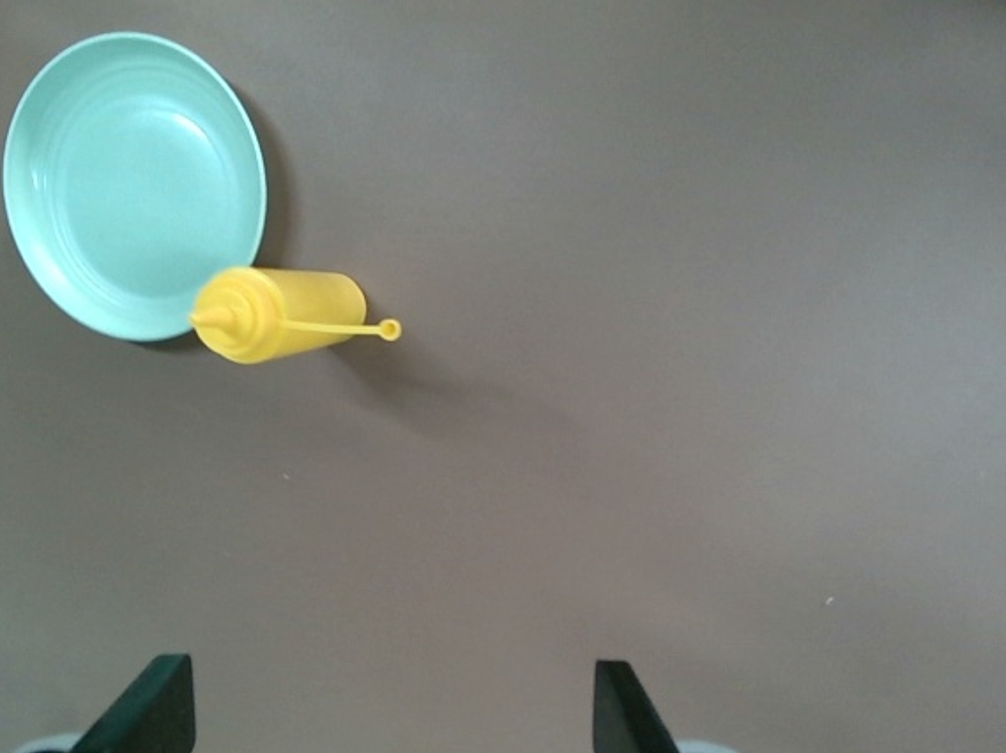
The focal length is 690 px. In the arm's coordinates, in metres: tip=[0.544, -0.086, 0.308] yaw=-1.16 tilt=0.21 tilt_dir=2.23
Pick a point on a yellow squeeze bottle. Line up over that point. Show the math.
Yellow squeeze bottle: pixel (273, 311)
Spot straight below the gripper: (515, 439)
Error right in the image ≈ -0.106 m
Error up in the image ≈ 0.087 m
Image right, in the arm's axes = (cos(yaw), sin(yaw)) = (cos(-1.16), sin(-1.16)) = (0.399, -0.917)
Image up, in the arm's axes = (-sin(yaw), cos(yaw)) = (0.917, 0.399)
Move = error right · image right + error up · image up = -0.106 · (0.399, -0.917) + 0.087 · (0.917, 0.399) = (0.037, 0.132) m
New position = tip + move = (0.544, -0.086) + (0.037, 0.132) = (0.581, 0.046) m
Length of the move = √(0.037² + 0.132²) = 0.137 m
Lined up before moving (within 0.02 m)? 0.137 ≥ 0.02, so no
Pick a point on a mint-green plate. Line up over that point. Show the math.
Mint-green plate: pixel (131, 184)
Spot straight below the gripper: (515, 439)
Error right in the image ≈ -0.270 m
Error up in the image ≈ 0.176 m
Image right, in the arm's axes = (cos(yaw), sin(yaw)) = (cos(-1.16), sin(-1.16)) = (0.399, -0.917)
Image up, in the arm's axes = (-sin(yaw), cos(yaw)) = (0.917, 0.399)
Move = error right · image right + error up · image up = -0.270 · (0.399, -0.917) + 0.176 · (0.917, 0.399) = (0.054, 0.318) m
New position = tip + move = (0.544, -0.086) + (0.054, 0.318) = (0.598, 0.232) m
Length of the move = √(0.054² + 0.318²) = 0.323 m
Lined up before moving (within 0.02 m)? 0.323 ≥ 0.02, so no
